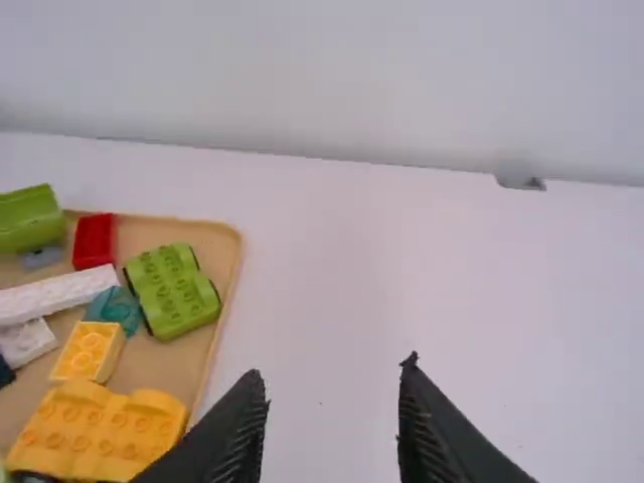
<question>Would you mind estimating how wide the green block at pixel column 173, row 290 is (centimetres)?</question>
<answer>The green block at pixel column 173, row 290: about 5.6 centimeters.</answer>
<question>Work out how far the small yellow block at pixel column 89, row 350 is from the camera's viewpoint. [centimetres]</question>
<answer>The small yellow block at pixel column 89, row 350 sits about 29.2 centimeters away.</answer>
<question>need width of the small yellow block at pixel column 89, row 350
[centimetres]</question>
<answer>Somewhere near 4.0 centimeters.</answer>
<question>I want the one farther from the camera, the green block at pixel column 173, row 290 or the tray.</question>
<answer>The tray, I'd say.</answer>
